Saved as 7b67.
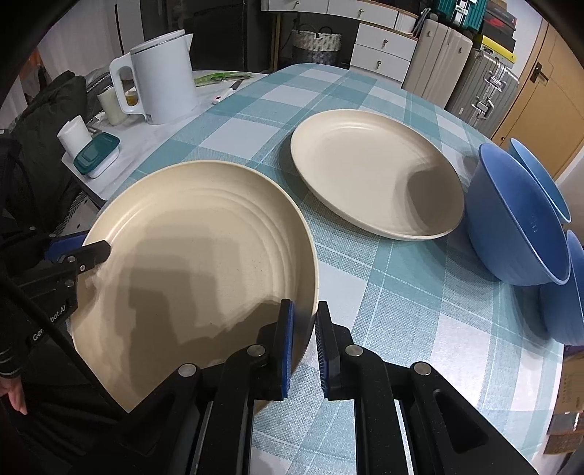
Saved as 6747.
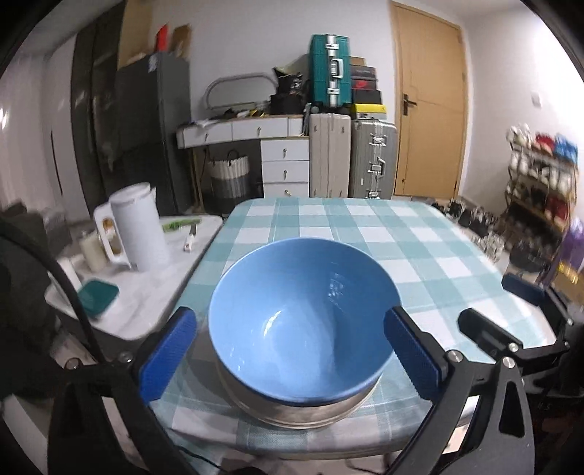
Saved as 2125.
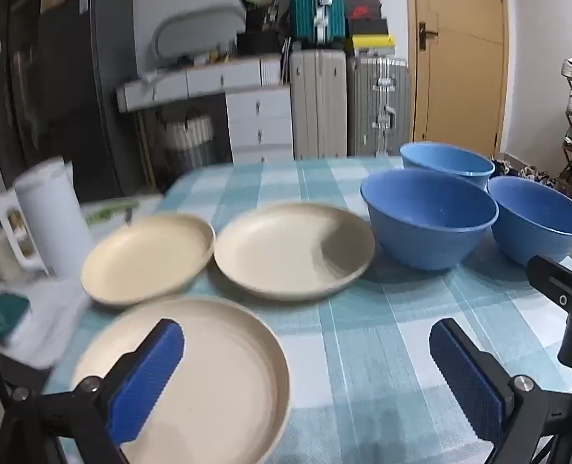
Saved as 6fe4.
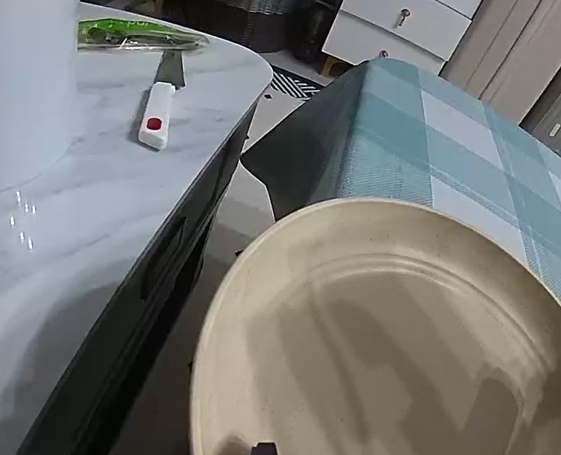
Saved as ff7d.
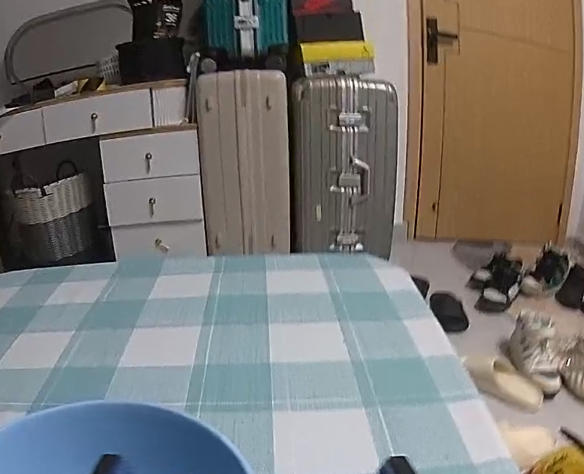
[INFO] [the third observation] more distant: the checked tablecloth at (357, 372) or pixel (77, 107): pixel (77, 107)
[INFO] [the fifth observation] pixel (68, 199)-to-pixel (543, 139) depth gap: 47.3 cm
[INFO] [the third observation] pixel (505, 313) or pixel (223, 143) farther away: pixel (223, 143)
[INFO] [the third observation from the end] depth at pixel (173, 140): 152.0 cm
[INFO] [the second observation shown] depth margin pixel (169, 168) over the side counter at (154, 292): 104.1 cm
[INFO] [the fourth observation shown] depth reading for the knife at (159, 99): 37.6 cm
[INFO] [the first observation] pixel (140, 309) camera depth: 13.5 cm
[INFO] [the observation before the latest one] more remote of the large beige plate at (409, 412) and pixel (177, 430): pixel (177, 430)
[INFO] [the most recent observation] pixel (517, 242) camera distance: 221.6 cm
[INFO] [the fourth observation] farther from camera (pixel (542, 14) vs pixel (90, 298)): pixel (542, 14)
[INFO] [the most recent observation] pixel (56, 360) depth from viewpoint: 42.7 cm
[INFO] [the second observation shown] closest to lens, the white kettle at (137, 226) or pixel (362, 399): pixel (362, 399)
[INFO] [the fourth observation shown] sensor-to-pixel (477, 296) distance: 19.7 cm
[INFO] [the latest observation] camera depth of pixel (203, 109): 147.1 cm
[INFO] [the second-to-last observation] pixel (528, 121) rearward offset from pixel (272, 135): 81.9 cm
